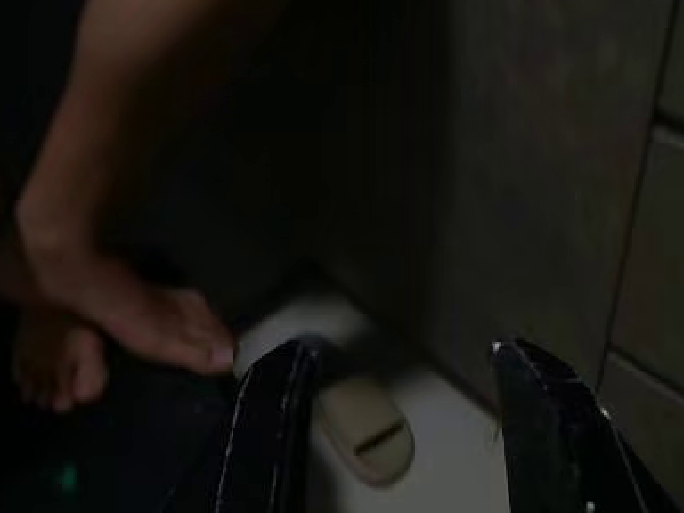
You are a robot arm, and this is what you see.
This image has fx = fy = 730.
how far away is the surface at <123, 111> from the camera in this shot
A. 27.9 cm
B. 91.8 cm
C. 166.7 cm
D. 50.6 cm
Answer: D.
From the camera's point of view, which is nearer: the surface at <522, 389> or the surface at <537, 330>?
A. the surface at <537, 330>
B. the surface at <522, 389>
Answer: B.
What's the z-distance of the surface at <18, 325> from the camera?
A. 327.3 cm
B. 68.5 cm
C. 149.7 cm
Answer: B.
